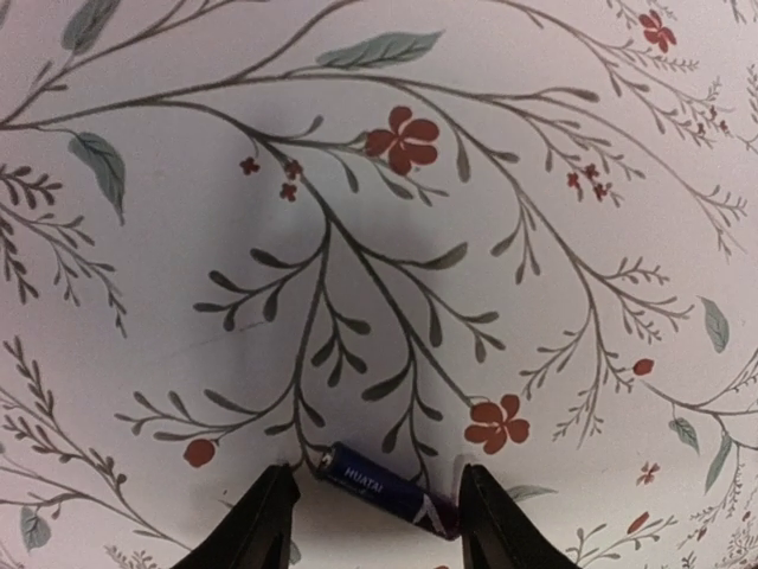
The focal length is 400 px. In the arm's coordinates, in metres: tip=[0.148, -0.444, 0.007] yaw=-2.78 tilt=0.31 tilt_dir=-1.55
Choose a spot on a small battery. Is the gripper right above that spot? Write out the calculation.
Small battery: at (344, 467)
Spot straight below the gripper: (377, 487)
Gap right in the image ≈ -0.008 m
Gap up in the image ≈ 0.006 m
Image right, in the arm's axes = (cos(yaw), sin(yaw)) = (cos(-2.78), sin(-2.78)) = (-0.935, -0.354)
Image up, in the arm's axes = (-sin(yaw), cos(yaw)) = (0.354, -0.935)
Move = gap right · image right + gap up · image up = -0.008 · (-0.935, -0.354) + 0.006 · (0.354, -0.935) = (0.010, -0.003) m
New position = tip + move = (0.148, -0.444) + (0.010, -0.003) = (0.158, -0.447) m
Distance to move = √(0.010² + (-0.003)²) = 0.010 m
Lined up (within 0.02 m)? 0.010 < 0.02, so yes
